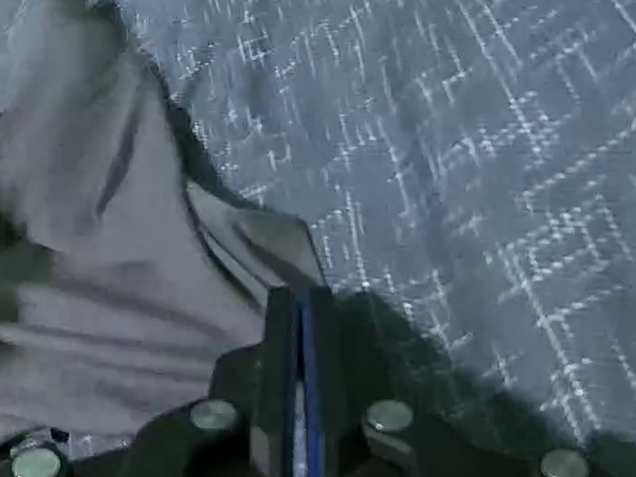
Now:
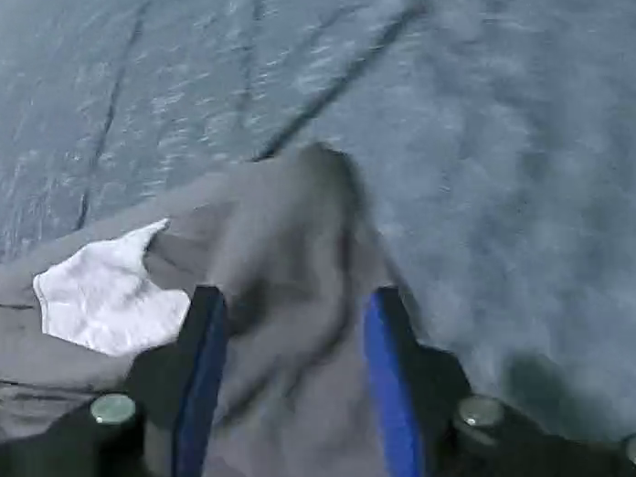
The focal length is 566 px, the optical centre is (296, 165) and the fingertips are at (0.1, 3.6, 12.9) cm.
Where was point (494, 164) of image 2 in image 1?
out of view
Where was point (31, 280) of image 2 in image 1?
out of view
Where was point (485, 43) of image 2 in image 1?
out of view
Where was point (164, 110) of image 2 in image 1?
[13, 35]
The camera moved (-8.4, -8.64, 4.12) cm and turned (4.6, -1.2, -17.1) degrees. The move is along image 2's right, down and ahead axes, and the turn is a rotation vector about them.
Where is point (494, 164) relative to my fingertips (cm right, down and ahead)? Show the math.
In image 1: out of view, so can't triangulate
Depth ≈ 20.9 cm
Right of the camera ≈ 7.7 cm
Down from the camera ≈ -0.1 cm
Offset = (right, down, depth) - fingertips = (7.7, -0.1, 20.9) - (0.1, 3.6, 12.9) = (7.6, -3.7, 8.0) cm
Would closing now pinch that exact spot? no
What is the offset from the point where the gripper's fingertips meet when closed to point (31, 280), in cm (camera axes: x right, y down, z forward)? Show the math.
In image 1: out of view, so can't triangulate
Depth ≈ 31.2 cm
Right of the camera ≈ -16.1 cm
Down from the camera ≈ 6.9 cm
Offset = (right, down, depth) - fingertips = (-16.1, 6.9, 31.2) - (0.1, 3.6, 12.9) = (-16.2, 3.3, 18.3) cm
Would closing now pinch that exact spot? no
